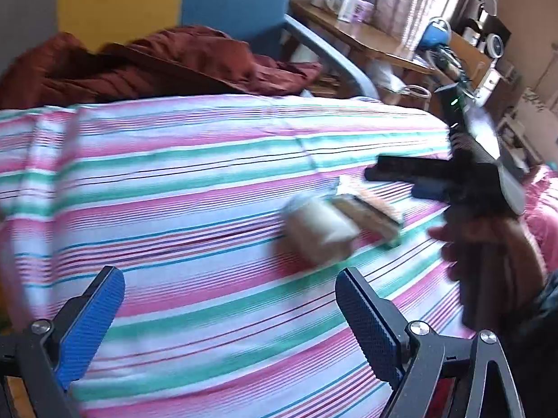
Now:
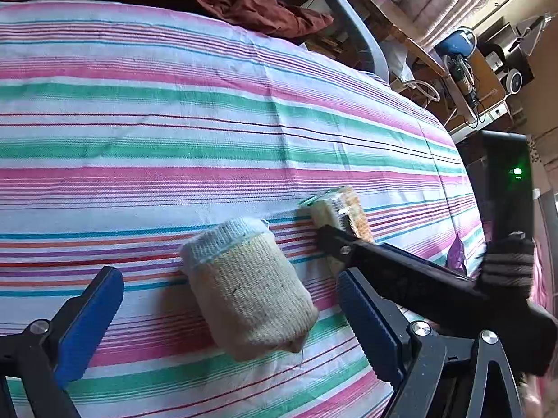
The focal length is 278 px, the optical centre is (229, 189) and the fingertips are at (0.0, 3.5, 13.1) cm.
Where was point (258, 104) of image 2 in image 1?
[290, 141]
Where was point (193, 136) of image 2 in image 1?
[261, 166]
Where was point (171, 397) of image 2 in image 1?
[292, 301]
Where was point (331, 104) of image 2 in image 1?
[336, 129]
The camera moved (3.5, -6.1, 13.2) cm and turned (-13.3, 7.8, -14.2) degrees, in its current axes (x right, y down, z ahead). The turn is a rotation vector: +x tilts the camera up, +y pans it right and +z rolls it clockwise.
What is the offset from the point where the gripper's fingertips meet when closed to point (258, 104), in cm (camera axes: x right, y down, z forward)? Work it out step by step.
Match in image 1: (290, 141)
Lens distortion: too large to triangulate
Depth by eye ≈ 22.8 cm
Right of the camera ≈ 2.5 cm
Down from the camera ≈ -7.3 cm
From the fingertips = (right, down, depth) - fingertips = (2.5, -7.3, 22.8) - (0.0, 3.5, 13.1) = (2.5, -10.8, 9.7) cm
Would closing now pinch that exact spot? no
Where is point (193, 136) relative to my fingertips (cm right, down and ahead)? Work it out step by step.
Match in image 1: (261, 166)
Lens distortion: small
Without the rotation = (261, 166) rotated by (13.3, -7.8, 14.2) degrees = (237, 104)
Disparity in x = 237 - 193 = 44 px
Pixels from centre = 237 - 229 = 8 px
Depth = (focal length * move right - pixels from centre * move ahead) / disparity = (278 * 3.5 - 8 * 13.2) / 44 = (973 - 105.6) / 44 = 867.4 / 44 = 19.7 cm
Right of the camera = (x - centre x) * depth / focal length = (193 - 229) * 19.7 / 278 = -2.6 cm
Down from the camera = (y - centre y) * depth / focal length = (136 - 189) * 19.7 / 278 = -3.8 cm
From the fingertips = (right, down, depth) - fingertips = (-2.6, -3.8, 19.7) - (0.0, 3.5, 13.1) = (-2.6, -7.3, 6.6) cm
Would closing now pinch that exact spot? no
